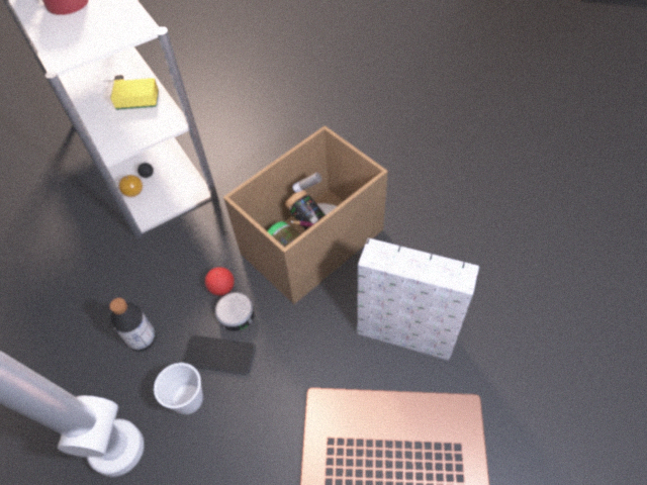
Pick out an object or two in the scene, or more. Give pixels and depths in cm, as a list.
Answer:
- bottle [131, 324]: 116.4 cm
- can [235, 311]: 126.2 cm
- sponge [134, 93]: 130.1 cm
- cup [179, 388]: 119.8 cm

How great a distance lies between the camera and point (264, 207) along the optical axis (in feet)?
4.376

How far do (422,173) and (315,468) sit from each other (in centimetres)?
80.2

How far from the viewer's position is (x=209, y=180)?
142.9 cm

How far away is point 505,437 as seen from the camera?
1118 mm

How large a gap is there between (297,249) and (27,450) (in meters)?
0.681

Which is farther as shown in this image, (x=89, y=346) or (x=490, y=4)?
(x=490, y=4)

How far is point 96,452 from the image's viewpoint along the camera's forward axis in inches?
38.57

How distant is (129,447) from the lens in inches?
43.45

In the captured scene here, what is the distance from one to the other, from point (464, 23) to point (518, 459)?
4.556ft

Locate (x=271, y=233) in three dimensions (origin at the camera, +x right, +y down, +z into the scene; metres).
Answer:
(-0.122, -0.020, 1.320)

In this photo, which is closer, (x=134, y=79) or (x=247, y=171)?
(x=134, y=79)

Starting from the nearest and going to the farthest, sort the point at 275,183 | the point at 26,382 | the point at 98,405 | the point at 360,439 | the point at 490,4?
the point at 26,382 < the point at 98,405 < the point at 360,439 < the point at 275,183 < the point at 490,4

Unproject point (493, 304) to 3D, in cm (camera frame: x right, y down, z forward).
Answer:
(38.7, 14.1, 128.4)

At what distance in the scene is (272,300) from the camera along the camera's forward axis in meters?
1.314

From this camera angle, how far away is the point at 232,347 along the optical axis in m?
1.243

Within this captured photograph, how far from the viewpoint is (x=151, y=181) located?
152.7cm

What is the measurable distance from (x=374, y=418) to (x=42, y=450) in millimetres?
673
